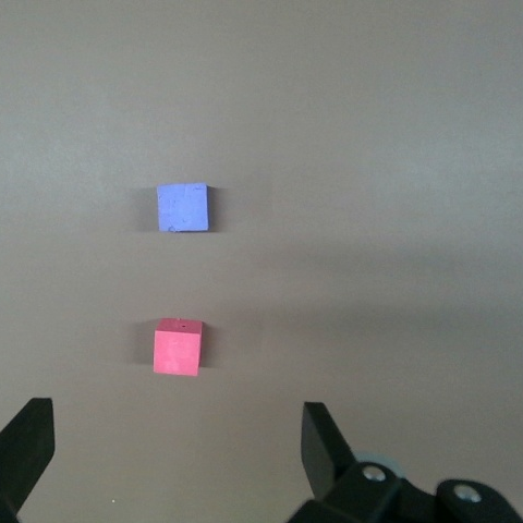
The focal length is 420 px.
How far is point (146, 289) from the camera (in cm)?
60.5
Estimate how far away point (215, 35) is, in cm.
55.1
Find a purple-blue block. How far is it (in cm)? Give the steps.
Location: (183, 207)
Edge pixels: (158, 208), (207, 206)
Size in pixels = sqrt((207 - 158)**2 + (208 - 206)**2) = 49 px
Actual size ~ 6.1 cm
Depth = focal length * actual size / size in pixels = 420 * 6.1 / 49 = 52.3 cm
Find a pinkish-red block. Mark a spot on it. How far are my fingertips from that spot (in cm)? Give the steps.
Where the fingertips would meet: at (178, 425), depth ~ 16.4 cm
Pinkish-red block: at (178, 337), depth ~ 55.4 cm
Forward = object depth - fingertip depth = 55.4 - 16.4 = 39.0 cm
Right of the fingertips ~ -2.5 cm
Down from the fingertips ~ 3.1 cm
Straight-line distance = sqrt(forward**2 + right**2 + down**2) = sqrt(39.0**2 + (-2.5)**2 + 3.1**2) = 39.2 cm
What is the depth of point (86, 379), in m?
0.63
